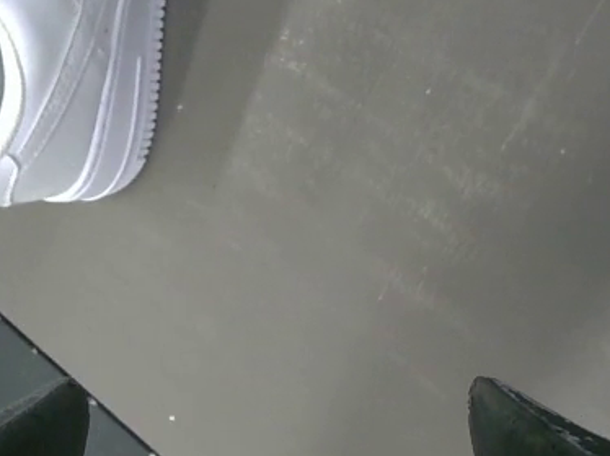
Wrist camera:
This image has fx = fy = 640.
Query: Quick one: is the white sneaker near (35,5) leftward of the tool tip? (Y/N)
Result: Y.
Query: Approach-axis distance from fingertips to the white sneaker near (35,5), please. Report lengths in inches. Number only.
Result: 6.2
